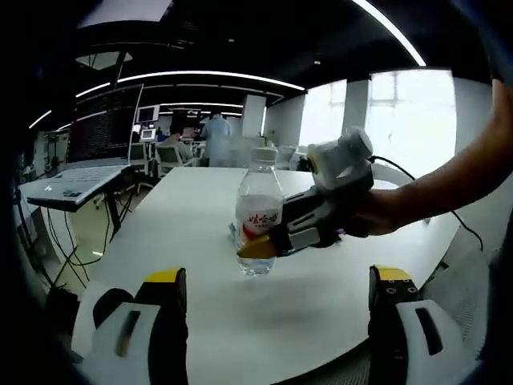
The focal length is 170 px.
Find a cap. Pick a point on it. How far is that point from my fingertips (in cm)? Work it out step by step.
Where the fingertips would meet: pixel (269, 263), depth ≈ 12.4 cm
Cap: pixel (260, 154), depth ≈ 18.3 cm
Ahead = object depth - fingertip depth = 18.3 - 12.4 = 5.9 cm
Right of the fingertips ≈ -1.0 cm
Down from the fingertips ≈ -9.8 cm
Distance = √(ahead² + right² + down²) = √(5.9² + (-1.0)² + (-9.8)²) = 11.5 cm
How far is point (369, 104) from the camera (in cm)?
243.4
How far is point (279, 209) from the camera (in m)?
0.20
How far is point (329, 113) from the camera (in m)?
3.48
